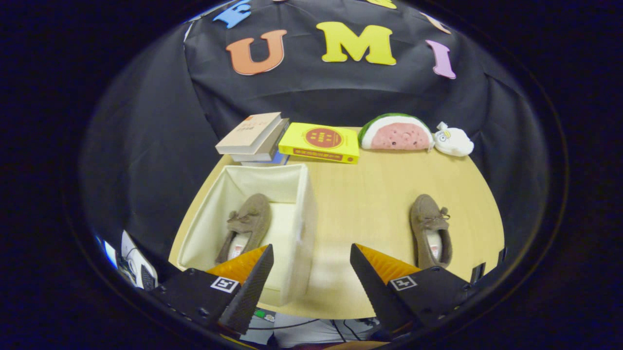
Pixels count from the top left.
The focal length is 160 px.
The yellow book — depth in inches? 20.6
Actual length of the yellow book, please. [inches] 10.4
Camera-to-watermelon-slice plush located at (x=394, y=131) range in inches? 19.0
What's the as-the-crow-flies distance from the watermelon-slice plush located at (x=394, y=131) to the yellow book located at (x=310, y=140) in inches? 12.0
